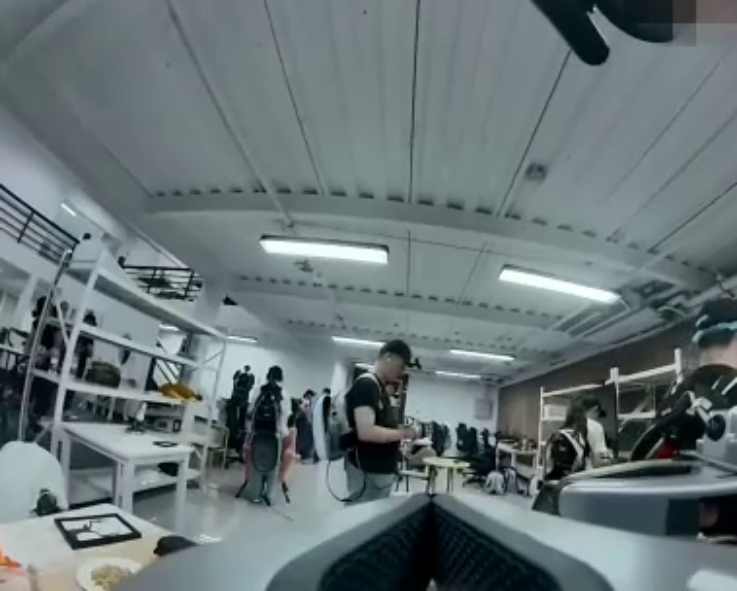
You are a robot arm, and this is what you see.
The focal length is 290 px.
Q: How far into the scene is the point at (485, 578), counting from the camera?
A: 0.2 feet
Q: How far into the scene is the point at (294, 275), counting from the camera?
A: 12.9 feet
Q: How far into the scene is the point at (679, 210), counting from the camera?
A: 4.7 feet
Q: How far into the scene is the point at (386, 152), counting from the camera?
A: 6.3 feet
